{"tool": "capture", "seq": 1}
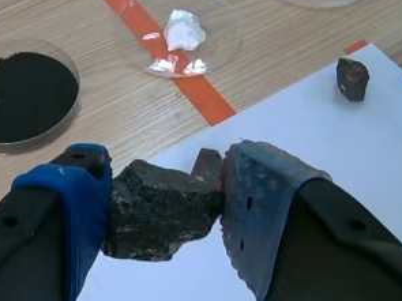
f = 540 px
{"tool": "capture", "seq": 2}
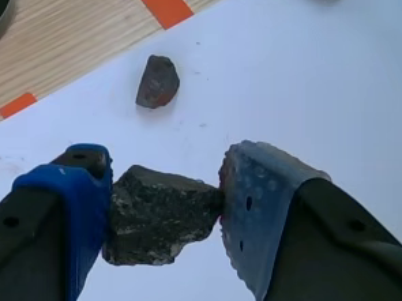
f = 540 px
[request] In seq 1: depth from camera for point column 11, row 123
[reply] 12.9 in
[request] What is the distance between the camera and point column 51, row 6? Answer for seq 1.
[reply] 15.4 in
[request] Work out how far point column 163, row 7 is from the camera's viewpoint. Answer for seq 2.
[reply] 12.0 in
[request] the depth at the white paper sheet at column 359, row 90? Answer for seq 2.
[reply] 11.7 in
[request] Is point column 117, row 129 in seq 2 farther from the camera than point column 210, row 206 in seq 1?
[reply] Yes
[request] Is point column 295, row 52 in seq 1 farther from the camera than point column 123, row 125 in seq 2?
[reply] Yes
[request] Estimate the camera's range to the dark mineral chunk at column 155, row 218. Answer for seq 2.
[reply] 5.1 in
